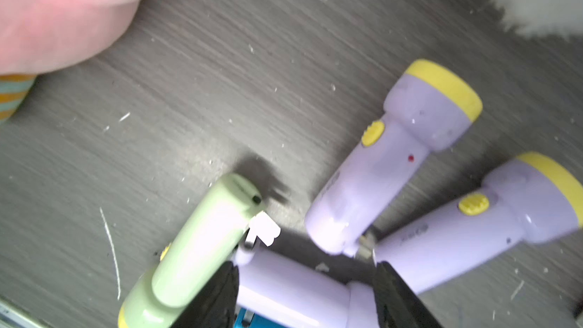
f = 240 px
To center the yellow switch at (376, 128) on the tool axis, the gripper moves 3.6 cm right and 3.1 cm up.
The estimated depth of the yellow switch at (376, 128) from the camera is 13.6 cm.
